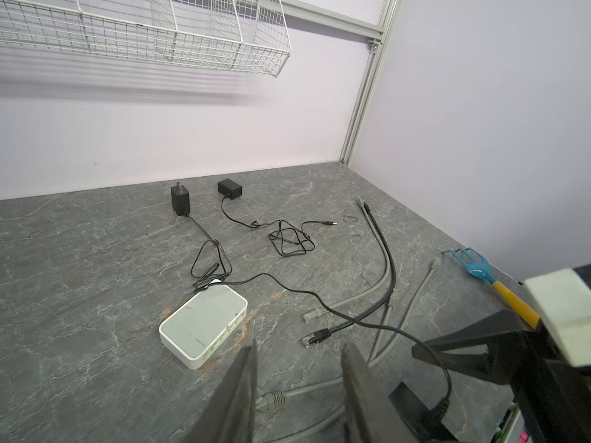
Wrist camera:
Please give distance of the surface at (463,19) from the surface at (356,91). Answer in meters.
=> about 0.329 m
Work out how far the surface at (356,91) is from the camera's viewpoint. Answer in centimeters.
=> about 88.2 cm
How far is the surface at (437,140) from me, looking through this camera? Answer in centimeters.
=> about 74.0 cm
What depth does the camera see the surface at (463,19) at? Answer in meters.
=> about 0.637 m
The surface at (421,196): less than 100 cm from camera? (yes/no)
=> yes
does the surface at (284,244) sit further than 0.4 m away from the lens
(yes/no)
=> yes
